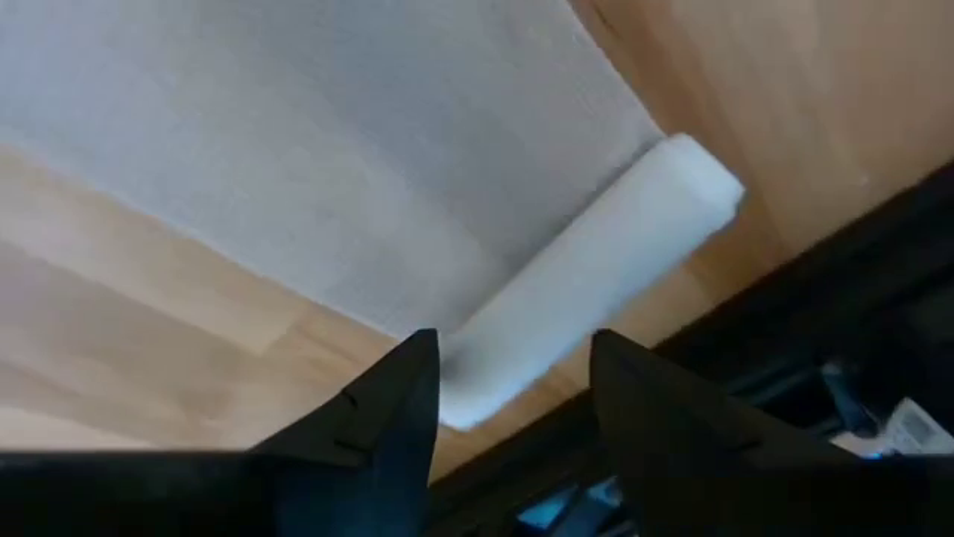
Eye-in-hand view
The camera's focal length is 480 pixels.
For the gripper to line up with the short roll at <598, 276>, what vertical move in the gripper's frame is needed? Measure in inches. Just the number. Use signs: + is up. 0.7
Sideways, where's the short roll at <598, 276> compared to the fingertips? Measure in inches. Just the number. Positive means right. 0.6
